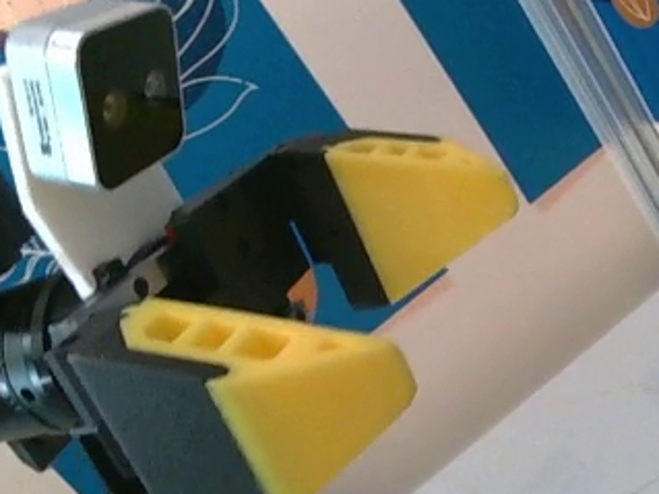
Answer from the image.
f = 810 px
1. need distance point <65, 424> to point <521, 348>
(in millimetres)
656 millimeters
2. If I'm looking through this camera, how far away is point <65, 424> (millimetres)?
261 millimeters
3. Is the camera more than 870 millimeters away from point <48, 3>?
nope
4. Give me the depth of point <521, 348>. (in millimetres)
848 millimeters
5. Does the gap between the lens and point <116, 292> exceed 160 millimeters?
yep
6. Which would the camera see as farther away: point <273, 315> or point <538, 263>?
point <538, 263>
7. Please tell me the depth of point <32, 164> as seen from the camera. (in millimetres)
216 millimeters
